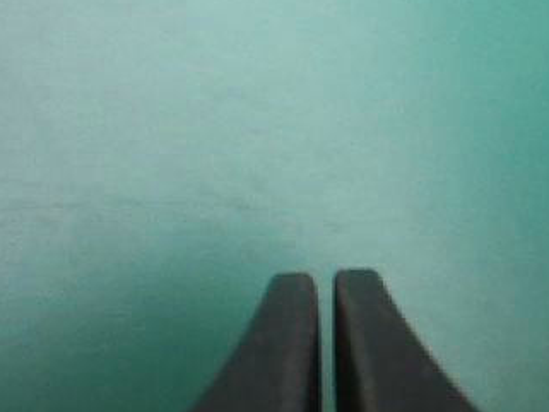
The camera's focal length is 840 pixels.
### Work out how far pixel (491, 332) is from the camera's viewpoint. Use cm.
47.2cm

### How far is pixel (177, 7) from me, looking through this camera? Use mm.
385mm

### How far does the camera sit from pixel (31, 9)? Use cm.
33.8cm

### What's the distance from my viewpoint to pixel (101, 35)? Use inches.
14.0in

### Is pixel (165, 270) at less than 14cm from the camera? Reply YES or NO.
NO

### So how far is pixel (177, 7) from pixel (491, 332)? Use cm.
24.6cm

